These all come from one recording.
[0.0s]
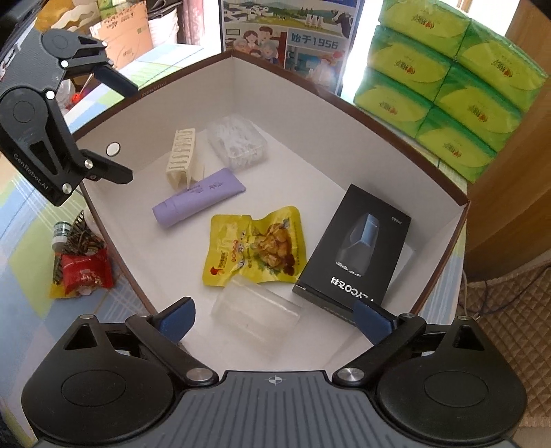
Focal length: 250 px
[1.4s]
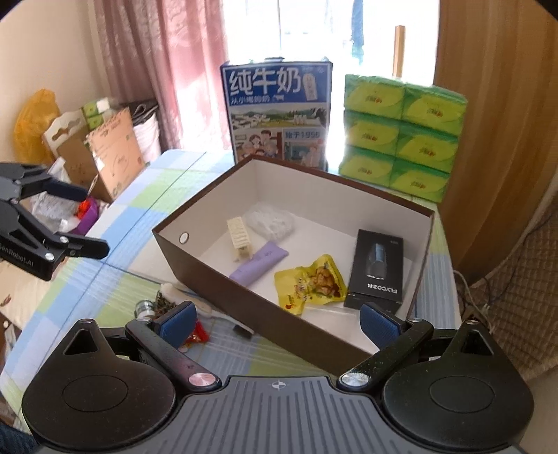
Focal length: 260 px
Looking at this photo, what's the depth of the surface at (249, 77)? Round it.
45 centimetres
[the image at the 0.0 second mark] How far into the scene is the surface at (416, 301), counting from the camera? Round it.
16 centimetres
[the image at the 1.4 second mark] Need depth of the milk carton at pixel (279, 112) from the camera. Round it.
51 centimetres
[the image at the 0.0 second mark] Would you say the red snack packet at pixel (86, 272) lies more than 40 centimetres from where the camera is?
no
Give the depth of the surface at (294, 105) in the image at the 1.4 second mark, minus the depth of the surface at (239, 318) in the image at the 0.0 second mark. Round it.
25 centimetres
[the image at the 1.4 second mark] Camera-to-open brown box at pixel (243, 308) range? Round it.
31 centimetres
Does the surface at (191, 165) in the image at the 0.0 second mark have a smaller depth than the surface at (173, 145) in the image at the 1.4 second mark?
yes
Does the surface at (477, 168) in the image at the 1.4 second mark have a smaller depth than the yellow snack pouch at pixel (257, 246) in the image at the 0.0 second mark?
no
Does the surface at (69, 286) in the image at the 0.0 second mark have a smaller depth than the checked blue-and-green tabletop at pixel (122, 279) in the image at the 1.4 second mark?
yes
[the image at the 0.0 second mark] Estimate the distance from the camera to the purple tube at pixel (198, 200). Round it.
29 centimetres
